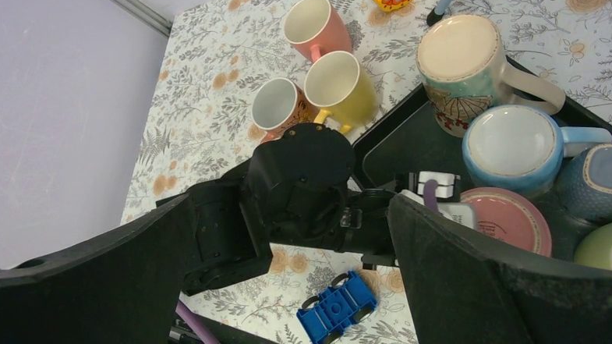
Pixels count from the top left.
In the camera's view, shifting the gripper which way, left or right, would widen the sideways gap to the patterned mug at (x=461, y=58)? left
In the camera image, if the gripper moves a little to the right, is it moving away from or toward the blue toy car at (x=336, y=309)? toward
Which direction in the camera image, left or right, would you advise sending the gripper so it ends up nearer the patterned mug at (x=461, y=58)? right
